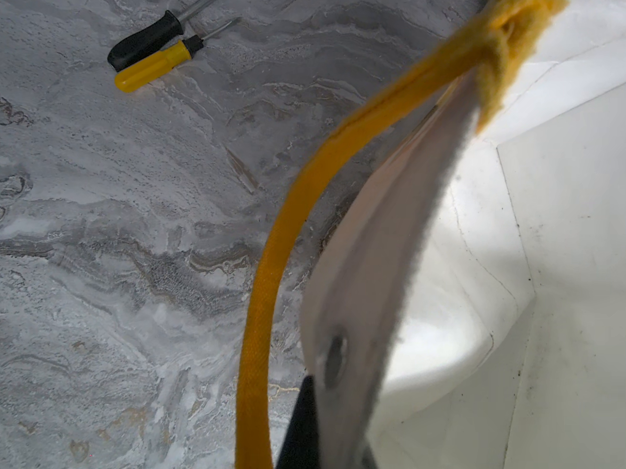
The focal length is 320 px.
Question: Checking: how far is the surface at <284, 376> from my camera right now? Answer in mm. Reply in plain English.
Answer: The camera is separated from the surface at <284, 376> by 293mm.

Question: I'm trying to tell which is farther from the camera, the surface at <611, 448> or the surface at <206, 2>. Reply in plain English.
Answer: Between the surface at <611, 448> and the surface at <206, 2>, the object deeper in the scene is the surface at <206, 2>.

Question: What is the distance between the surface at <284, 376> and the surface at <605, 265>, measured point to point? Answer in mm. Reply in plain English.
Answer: The segment joining the surface at <284, 376> and the surface at <605, 265> has a length of 275mm.

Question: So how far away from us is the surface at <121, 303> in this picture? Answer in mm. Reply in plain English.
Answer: Looking through the camera, the surface at <121, 303> is about 291mm away.

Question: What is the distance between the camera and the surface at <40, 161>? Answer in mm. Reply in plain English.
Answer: From the lens, the surface at <40, 161> is about 301mm away.

